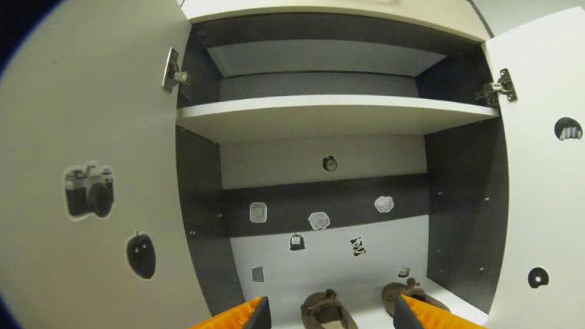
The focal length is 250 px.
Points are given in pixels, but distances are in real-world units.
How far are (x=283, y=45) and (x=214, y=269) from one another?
42.2cm

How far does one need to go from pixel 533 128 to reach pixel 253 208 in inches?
20.38

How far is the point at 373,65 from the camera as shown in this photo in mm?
466

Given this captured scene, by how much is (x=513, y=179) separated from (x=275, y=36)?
1.474ft

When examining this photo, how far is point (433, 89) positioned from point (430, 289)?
0.530 m

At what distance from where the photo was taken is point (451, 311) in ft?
1.031

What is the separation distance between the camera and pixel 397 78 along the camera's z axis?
1.687 feet

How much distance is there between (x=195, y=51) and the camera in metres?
0.291

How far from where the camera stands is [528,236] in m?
0.214

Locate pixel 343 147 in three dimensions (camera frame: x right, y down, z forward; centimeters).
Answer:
(10.3, -4.1, 48.6)

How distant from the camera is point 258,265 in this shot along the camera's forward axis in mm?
474

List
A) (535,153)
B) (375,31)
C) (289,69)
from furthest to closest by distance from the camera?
(289,69) → (375,31) → (535,153)

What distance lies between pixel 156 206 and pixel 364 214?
16.11 inches

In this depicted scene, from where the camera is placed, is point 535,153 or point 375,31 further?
point 375,31

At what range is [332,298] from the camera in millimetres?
377

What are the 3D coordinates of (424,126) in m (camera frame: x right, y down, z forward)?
(0.236, -0.085, 0.392)

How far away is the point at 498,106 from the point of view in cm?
27.9

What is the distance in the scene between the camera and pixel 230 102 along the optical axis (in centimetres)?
26.2

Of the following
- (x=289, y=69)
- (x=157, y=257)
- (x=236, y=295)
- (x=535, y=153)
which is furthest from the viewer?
(x=289, y=69)

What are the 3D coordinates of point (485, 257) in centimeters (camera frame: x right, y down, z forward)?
(34.2, 18.2, 30.1)

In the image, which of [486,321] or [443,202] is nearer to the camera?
[486,321]

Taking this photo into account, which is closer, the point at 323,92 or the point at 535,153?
the point at 535,153

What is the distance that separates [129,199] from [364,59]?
46.8 centimetres
